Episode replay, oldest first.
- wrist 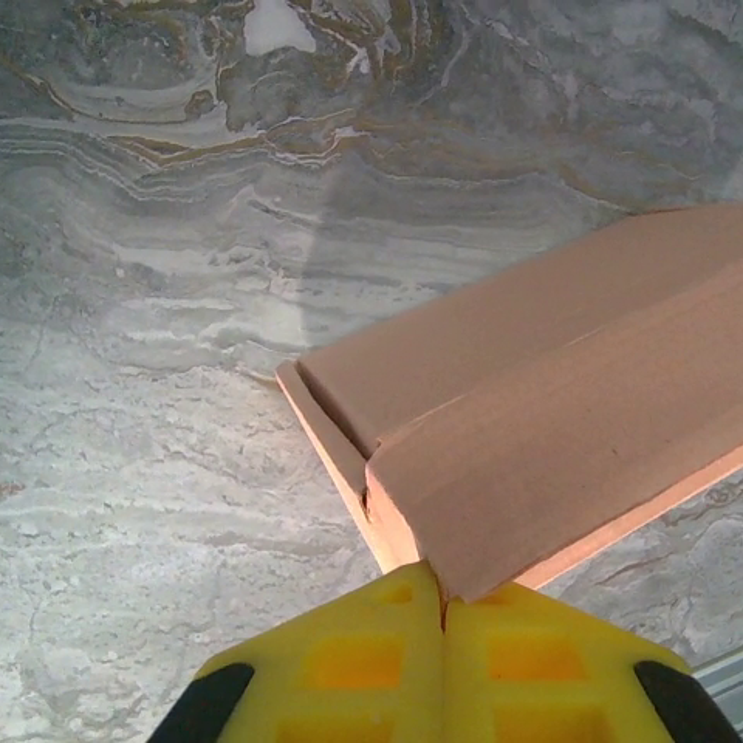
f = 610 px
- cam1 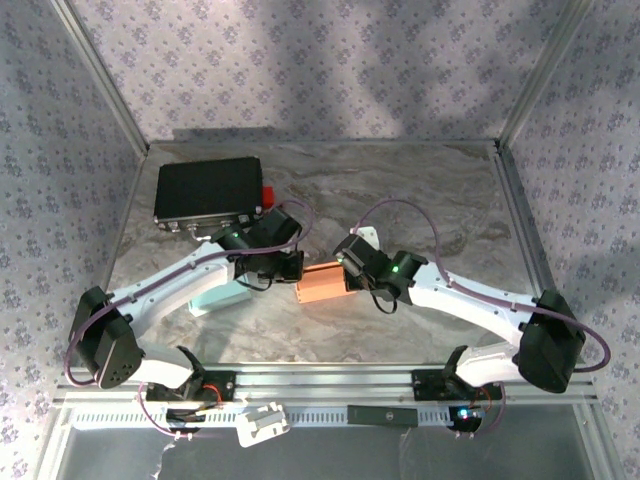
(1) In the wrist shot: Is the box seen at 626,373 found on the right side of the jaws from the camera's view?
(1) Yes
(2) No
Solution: 1
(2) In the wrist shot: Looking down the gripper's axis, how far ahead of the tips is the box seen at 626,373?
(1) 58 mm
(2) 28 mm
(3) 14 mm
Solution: 2
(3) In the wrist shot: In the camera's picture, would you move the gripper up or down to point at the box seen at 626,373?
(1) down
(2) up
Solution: 2
